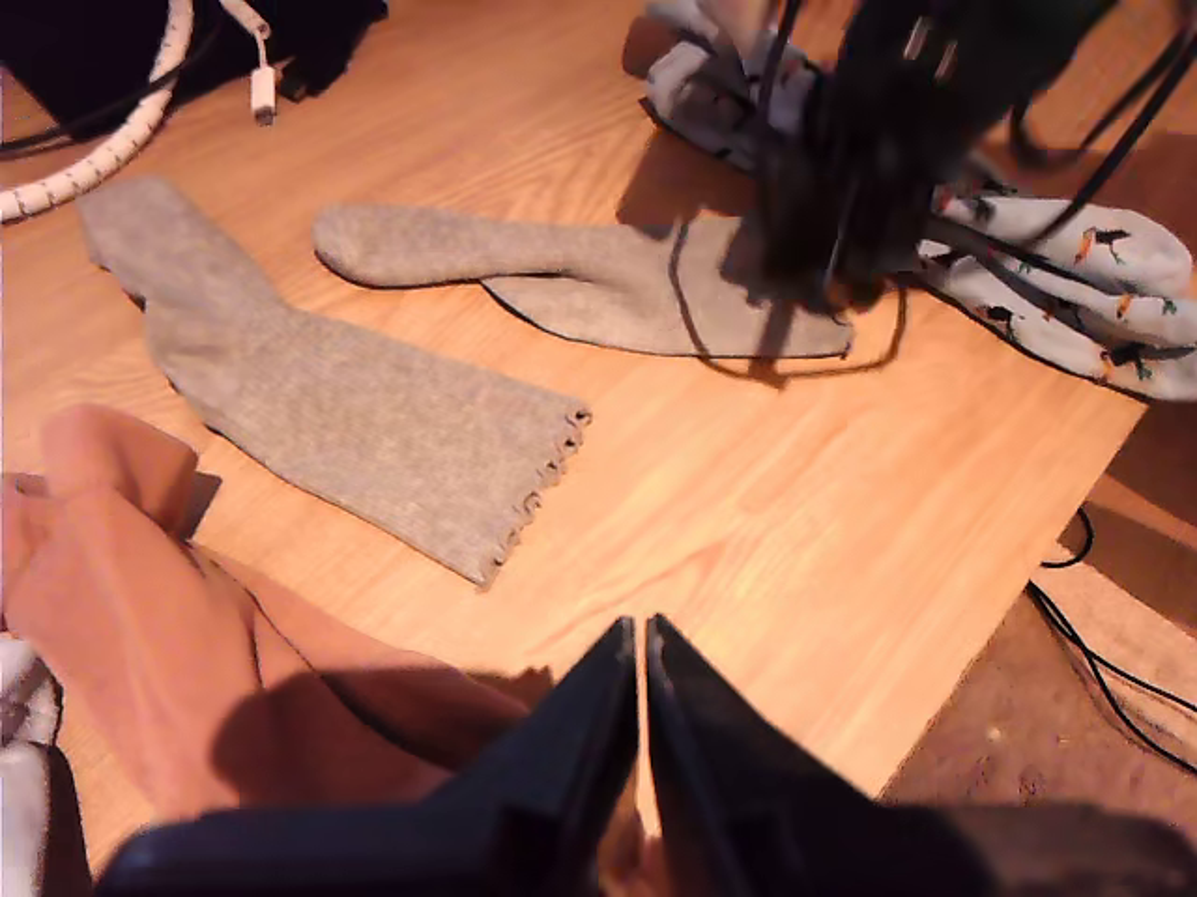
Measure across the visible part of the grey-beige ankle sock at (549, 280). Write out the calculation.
True size ≈ 20.1 cm
Endpoints: (341, 273), (790, 290)
Apparent size = √((790 - 341)² + (290 - 273)²) = 449 px
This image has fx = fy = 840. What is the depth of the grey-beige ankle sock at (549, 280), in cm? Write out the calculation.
Depth = focal length · true size / apparent size = 840 · 20.1 / 449 = 37.6 cm
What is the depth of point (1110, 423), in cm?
38.1
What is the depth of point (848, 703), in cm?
30.2
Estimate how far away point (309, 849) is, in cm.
5.5
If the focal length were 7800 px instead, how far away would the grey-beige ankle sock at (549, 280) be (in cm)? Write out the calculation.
Depth = focal length · true size / apparent size = 7800 · 20.1 / 449 = 349.2 cm
